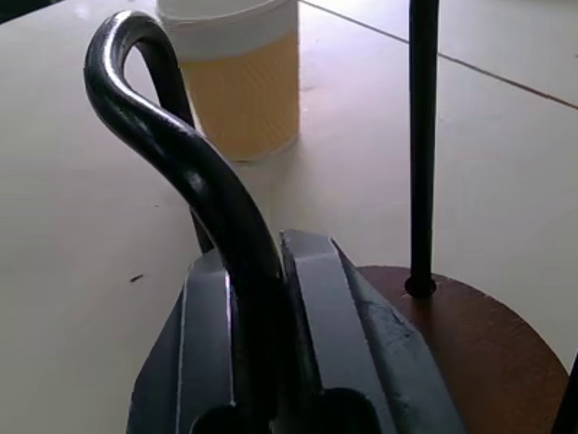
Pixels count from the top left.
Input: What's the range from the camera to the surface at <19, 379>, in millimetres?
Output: Around 202 mm.
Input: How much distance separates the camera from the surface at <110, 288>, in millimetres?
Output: That's 237 mm.
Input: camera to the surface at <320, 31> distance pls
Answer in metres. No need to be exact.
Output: About 0.44 m.
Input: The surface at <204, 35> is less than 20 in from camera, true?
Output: yes
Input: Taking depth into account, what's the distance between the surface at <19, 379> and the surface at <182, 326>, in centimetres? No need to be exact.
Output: 16 cm or so.
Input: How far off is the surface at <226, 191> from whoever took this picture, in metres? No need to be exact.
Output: That's 0.07 m.
